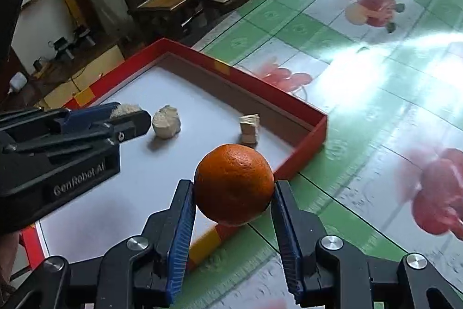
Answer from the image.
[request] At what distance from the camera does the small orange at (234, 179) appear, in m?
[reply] ~0.107 metres
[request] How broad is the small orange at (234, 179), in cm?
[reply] ~3.2 centimetres
